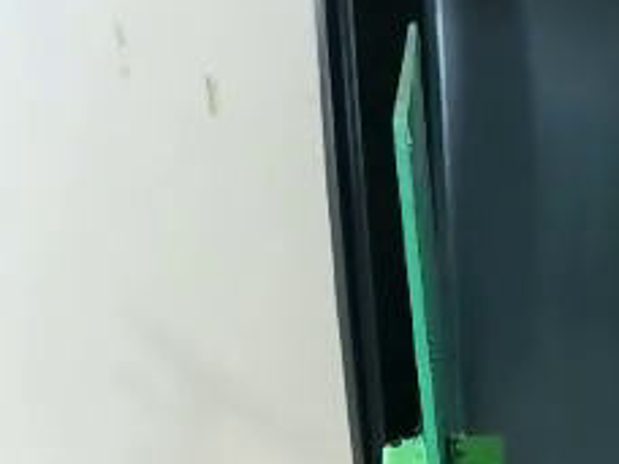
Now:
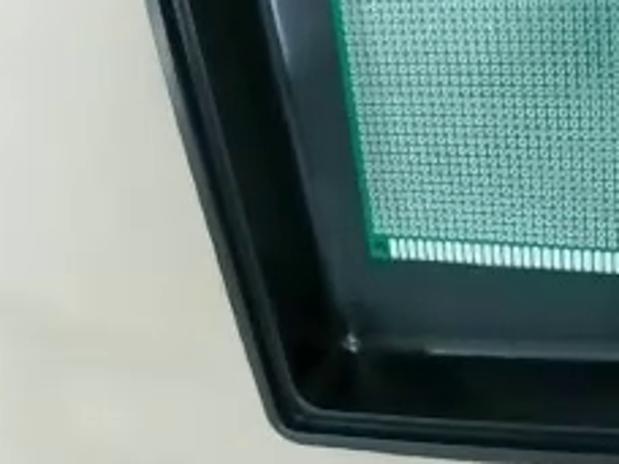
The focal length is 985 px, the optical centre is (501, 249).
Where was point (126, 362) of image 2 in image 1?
[282, 446]
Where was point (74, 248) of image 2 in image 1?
[259, 340]
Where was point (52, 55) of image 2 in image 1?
[271, 177]
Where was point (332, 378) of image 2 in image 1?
out of view
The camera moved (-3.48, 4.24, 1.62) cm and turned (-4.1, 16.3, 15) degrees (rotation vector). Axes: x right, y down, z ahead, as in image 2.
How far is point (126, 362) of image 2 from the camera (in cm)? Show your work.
Match in image 1: (282, 446)
Lens distortion: too large to triangulate
Depth ≈ 30.5 cm
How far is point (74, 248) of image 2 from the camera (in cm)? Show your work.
Match in image 1: (259, 340)
Lens distortion: too large to triangulate
Depth ≈ 28.8 cm
